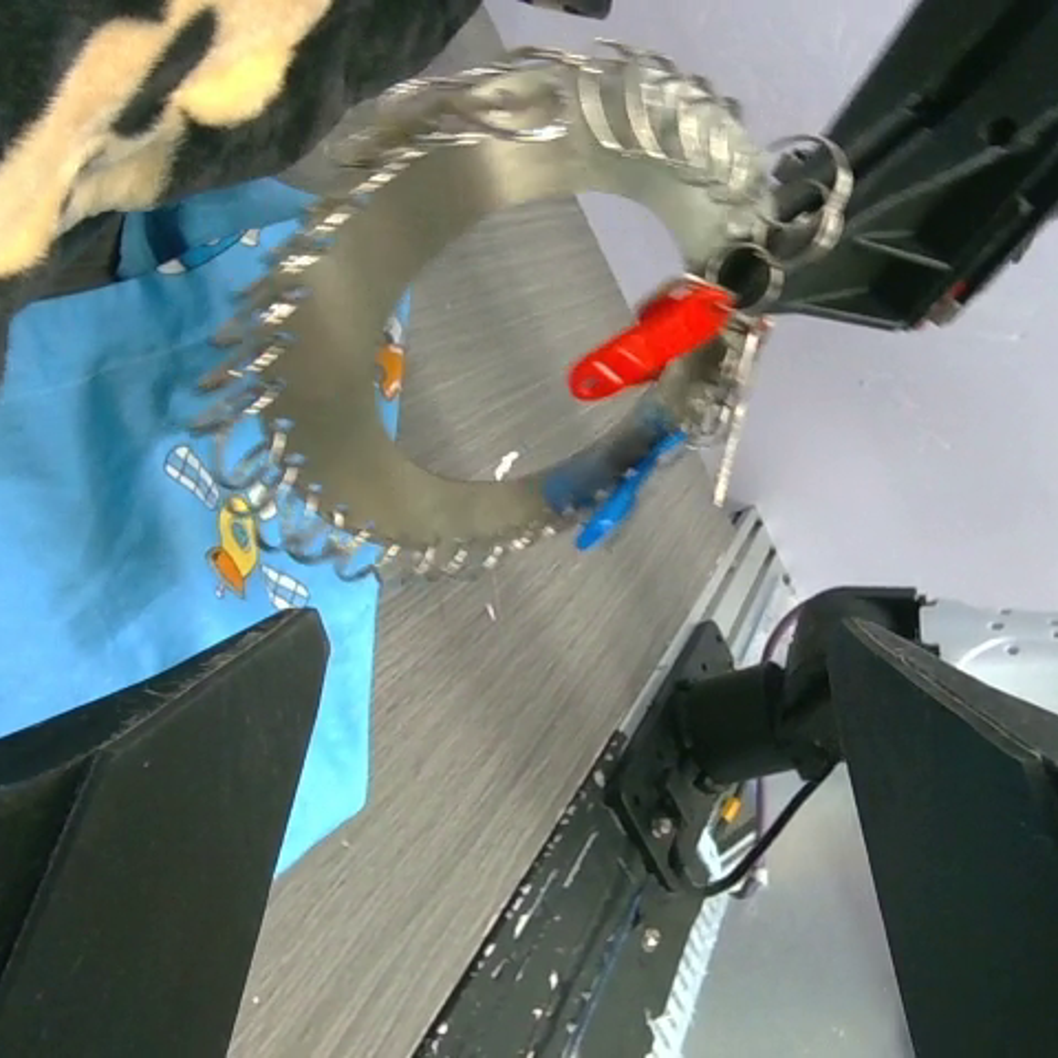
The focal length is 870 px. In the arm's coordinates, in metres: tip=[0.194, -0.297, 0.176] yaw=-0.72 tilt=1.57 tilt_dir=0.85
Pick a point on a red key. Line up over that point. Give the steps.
Red key: at (682, 318)
Where the gripper would land: (64, 827)
Gap right in the image ≈ 0.025 m
Gap up in the image ≈ 0.104 m
Image right, in the arm's axes = (cos(yaw), sin(yaw)) = (cos(-0.72), sin(-0.72)) = (0.752, -0.659)
Image up, in the arm's axes = (-sin(yaw), cos(yaw)) = (0.659, 0.752)
Move = gap right × image right + gap up × image up = 0.025 × (0.752, -0.659) + 0.104 × (0.659, 0.752) = (0.087, 0.062) m
Goal = tip + move = (0.194, -0.297) + (0.087, 0.062) = (0.281, -0.235) m
Length of the move = √(0.087² + 0.062²) = 0.107 m
Lined up to begin with (within 0.02 m)? 0.107 ≥ 0.02, so no
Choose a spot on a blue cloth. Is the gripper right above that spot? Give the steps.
Blue cloth: at (54, 571)
Where the gripper would land: (64, 827)
Gap right in the image ≈ -0.031 m
Gap up in the image ≈ 0.062 m
Image right, in the arm's axes = (cos(yaw), sin(yaw)) = (cos(-0.72), sin(-0.72)) = (0.752, -0.659)
Image up, in the arm's axes = (-sin(yaw), cos(yaw)) = (0.659, 0.752)
Move = gap right × image right + gap up × image up = -0.031 × (0.752, -0.659) + 0.062 × (0.659, 0.752) = (0.018, 0.067) m
Goal = tip + move = (0.194, -0.297) + (0.018, 0.067) = (0.212, -0.230) m
Length of the move = √(0.018² + 0.067²) = 0.069 m
Lined up (within 0.02 m)? 0.069 ≥ 0.02, so no
